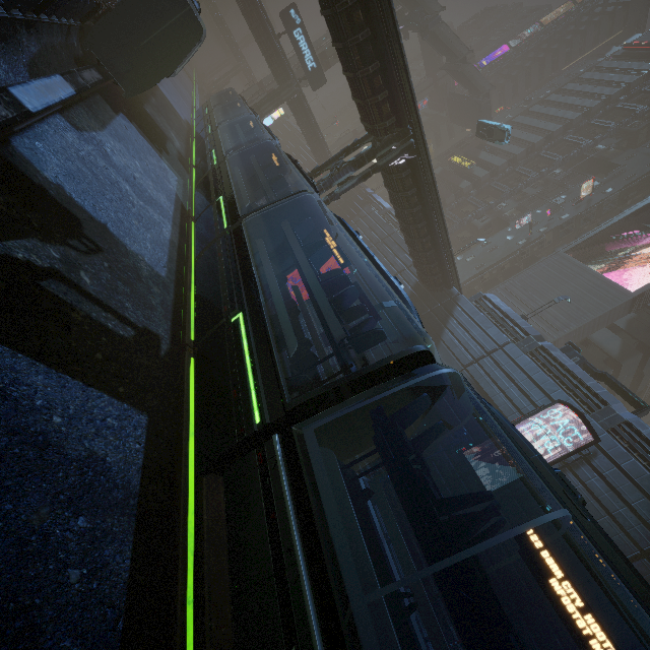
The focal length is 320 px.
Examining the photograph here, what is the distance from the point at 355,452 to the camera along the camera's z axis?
7367mm

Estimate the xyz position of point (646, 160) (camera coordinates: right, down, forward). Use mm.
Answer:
(40953, -20897, 41406)

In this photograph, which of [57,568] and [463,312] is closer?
[57,568]

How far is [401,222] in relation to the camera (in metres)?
24.5

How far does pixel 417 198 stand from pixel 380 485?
19620mm

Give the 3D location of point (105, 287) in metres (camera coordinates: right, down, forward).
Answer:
(-5.60, -0.94, 8.28)

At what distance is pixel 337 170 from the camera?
790 inches

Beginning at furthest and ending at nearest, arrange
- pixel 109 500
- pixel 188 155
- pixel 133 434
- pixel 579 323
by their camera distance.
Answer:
1. pixel 579 323
2. pixel 188 155
3. pixel 133 434
4. pixel 109 500

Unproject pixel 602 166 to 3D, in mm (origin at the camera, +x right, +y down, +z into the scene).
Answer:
(38728, -22161, 45312)

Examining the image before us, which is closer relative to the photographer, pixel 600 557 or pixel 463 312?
pixel 600 557

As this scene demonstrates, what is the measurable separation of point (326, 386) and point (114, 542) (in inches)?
164

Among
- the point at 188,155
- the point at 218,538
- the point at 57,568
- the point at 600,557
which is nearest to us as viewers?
the point at 600,557

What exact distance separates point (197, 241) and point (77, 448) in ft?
30.1

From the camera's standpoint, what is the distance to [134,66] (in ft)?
48.9

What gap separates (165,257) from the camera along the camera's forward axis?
12273 mm

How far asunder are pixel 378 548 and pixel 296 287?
829cm

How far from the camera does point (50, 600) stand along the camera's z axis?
13.5 ft

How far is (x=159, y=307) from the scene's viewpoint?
33.1 feet

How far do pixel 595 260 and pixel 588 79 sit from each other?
97.1ft

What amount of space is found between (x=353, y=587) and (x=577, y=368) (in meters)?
23.1

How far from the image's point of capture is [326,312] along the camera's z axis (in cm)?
701

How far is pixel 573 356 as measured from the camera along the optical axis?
74.8 feet

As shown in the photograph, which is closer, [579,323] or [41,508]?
[41,508]
